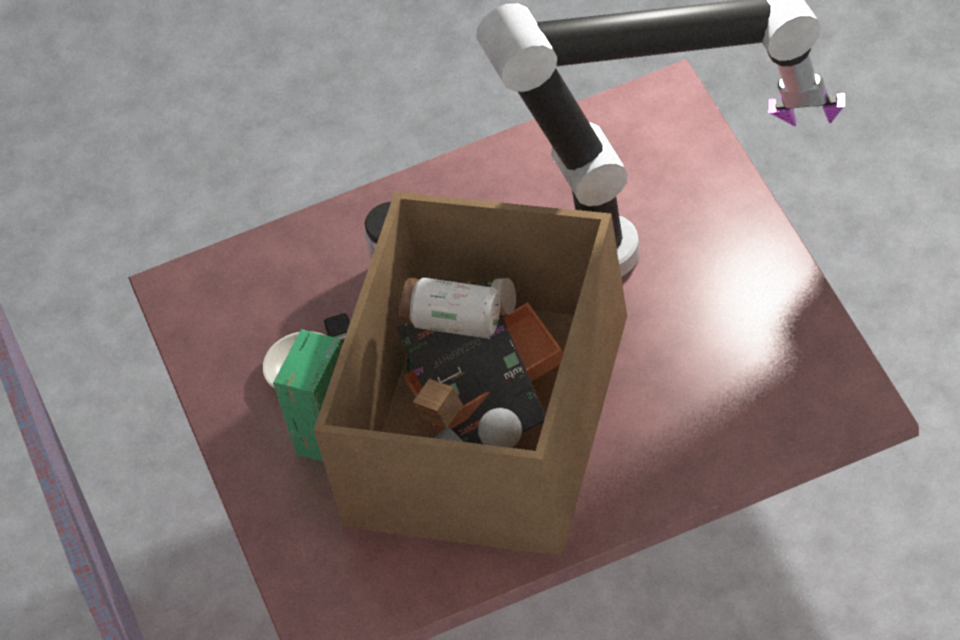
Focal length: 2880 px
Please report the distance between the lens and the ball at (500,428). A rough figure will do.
3.7 meters
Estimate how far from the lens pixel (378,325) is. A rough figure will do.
3.8 meters
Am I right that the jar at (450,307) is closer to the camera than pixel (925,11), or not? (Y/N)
Y
